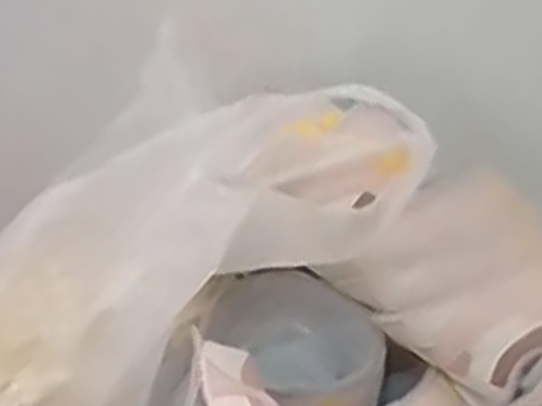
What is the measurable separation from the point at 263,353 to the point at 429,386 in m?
0.120

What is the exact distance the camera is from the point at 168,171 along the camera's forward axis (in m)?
0.556

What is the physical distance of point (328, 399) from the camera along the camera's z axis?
1.963 ft

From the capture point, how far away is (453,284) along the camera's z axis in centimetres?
57.1

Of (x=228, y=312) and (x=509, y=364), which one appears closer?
(x=509, y=364)

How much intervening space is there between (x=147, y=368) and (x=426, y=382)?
16.2 cm

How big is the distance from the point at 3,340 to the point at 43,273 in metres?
0.049

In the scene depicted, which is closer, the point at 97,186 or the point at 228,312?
the point at 97,186

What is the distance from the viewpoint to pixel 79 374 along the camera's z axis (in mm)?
567

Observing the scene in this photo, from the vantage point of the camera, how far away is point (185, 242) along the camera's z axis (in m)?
0.549

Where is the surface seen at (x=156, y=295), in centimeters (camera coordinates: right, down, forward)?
(-6.2, 5.1, 54.8)

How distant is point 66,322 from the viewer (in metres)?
0.571

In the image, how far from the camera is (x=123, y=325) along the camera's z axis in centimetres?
55.2

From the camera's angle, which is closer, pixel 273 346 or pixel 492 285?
pixel 492 285

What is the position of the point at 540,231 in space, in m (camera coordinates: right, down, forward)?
(0.143, 0.015, 0.563)

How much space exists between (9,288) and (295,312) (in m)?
0.200

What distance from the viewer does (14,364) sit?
0.582 m

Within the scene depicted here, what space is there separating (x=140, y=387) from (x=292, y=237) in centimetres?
11.8

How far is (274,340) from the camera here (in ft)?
2.185

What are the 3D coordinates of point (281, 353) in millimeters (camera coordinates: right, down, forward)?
(7, 98, 663)

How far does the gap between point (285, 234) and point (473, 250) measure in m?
0.103
